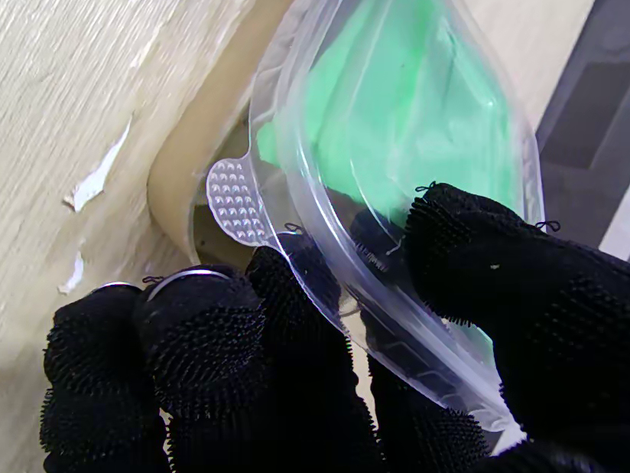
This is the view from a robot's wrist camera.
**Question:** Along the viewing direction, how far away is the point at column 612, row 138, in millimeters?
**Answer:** ~376 millimeters

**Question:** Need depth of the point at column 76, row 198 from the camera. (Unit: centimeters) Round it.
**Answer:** ~16 centimeters

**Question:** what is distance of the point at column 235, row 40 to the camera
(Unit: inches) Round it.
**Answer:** ~7 inches

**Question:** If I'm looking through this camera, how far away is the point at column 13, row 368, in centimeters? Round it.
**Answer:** ~16 centimeters

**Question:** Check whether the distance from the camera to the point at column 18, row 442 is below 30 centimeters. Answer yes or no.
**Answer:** Yes

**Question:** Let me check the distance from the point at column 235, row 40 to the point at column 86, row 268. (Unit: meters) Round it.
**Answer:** ~0.11 meters

